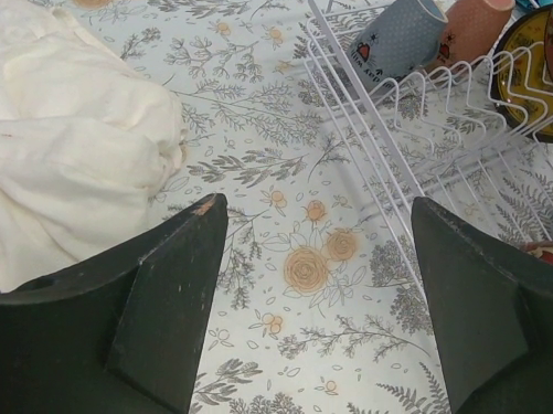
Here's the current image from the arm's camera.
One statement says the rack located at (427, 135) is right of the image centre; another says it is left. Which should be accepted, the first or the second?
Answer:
the first
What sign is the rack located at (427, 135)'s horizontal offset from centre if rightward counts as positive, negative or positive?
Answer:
positive
